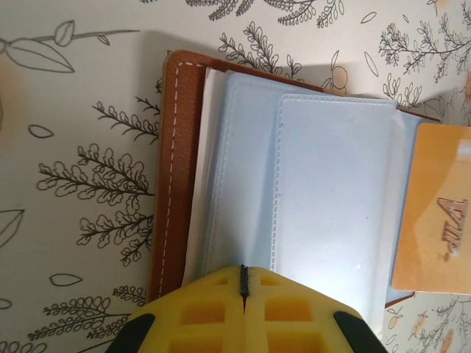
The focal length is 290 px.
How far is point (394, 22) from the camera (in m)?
0.13
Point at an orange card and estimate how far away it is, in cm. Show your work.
Position in the image: (434, 246)
Opposite edges: (431, 291), (441, 125)
Span in pixels = √((441 − 431)² + (291 − 125)²) = 166 px
True span ≈ 8.4 cm
Distance = focal length × true span ÷ span in pixels = 290 × 8.4 ÷ 166 = 14.7 cm
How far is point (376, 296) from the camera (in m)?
0.14
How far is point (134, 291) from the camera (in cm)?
8.2
